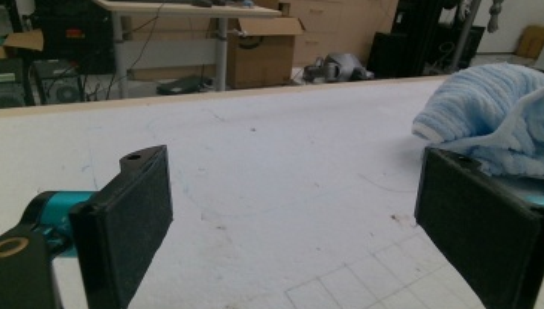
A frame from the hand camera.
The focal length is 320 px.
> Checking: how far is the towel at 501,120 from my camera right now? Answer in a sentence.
In camera coordinates, the towel at 501,120 has a depth of 10.9 in.
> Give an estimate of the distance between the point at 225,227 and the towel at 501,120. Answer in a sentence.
A string stretched from the point at 225,227 to the towel at 501,120 would measure 9.7 in.
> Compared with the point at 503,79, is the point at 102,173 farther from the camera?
nope
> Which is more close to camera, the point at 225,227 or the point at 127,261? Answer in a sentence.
Weighing the point at 225,227 against the point at 127,261 for camera distance, the nearer is the point at 127,261.
